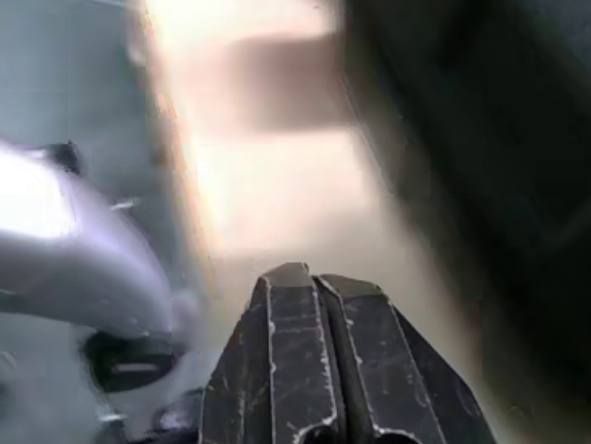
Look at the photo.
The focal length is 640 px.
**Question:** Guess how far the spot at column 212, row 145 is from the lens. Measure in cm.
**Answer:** Around 14.5 centimeters.

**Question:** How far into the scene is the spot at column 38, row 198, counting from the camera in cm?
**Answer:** Maybe 35.1 centimeters.

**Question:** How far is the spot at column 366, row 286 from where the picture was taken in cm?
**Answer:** Roughly 9.2 centimeters.

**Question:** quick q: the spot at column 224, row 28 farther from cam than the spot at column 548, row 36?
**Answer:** Yes.

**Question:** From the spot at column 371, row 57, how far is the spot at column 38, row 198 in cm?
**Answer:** I get 25.9 centimeters.

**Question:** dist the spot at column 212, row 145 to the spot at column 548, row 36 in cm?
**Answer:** Estimated: 7.4 centimeters.

